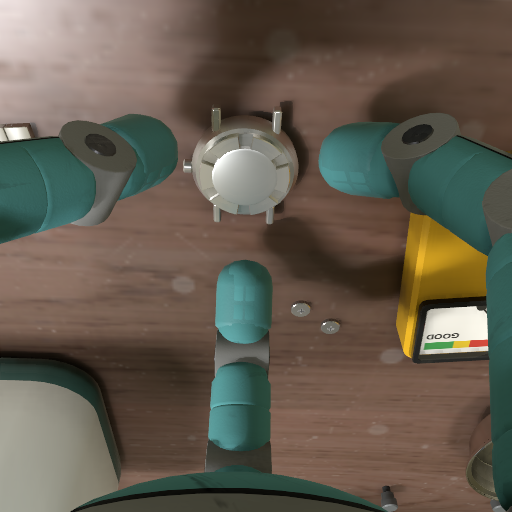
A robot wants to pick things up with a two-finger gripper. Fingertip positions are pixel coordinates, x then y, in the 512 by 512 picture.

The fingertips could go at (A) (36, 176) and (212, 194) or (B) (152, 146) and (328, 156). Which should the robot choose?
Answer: B

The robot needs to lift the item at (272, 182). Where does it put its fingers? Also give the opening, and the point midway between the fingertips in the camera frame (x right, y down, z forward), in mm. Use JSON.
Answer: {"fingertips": [[153, 158], [325, 171]], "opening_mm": 65, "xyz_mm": [-6, -34, 181]}

